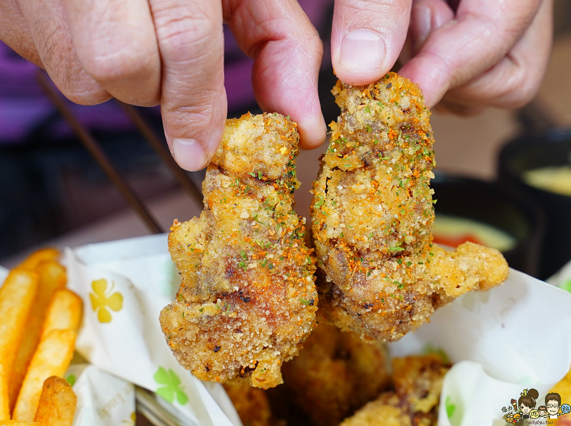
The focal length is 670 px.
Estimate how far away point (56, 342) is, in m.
0.206
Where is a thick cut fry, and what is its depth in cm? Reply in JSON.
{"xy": [37, 319], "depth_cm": 22.8}
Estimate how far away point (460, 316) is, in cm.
21.8
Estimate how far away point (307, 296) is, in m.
0.182
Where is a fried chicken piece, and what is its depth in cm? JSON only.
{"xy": [243, 262], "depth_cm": 18.0}
